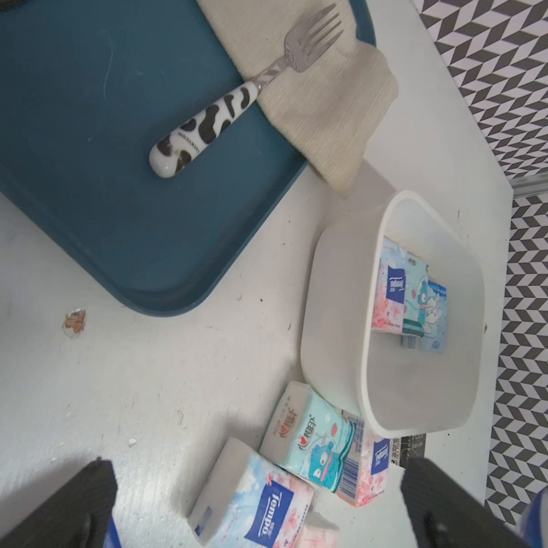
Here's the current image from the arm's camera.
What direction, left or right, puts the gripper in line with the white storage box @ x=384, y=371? From what I can see, right.
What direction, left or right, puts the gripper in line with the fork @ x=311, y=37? From what I can see, right.
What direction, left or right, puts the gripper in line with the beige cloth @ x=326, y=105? From what I can see, right.
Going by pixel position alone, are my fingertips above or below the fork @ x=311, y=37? In the picture, the fingertips are below the fork @ x=311, y=37.
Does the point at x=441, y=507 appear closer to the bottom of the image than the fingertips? Yes.
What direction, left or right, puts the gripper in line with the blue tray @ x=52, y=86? From what I can see, left.
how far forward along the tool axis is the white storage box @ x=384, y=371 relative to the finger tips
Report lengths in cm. 20 centimeters more.
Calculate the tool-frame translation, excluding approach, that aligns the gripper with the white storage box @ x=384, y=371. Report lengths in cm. Move 16 centimeters right and 14 centimeters down.
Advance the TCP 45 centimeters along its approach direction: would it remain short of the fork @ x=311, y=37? no
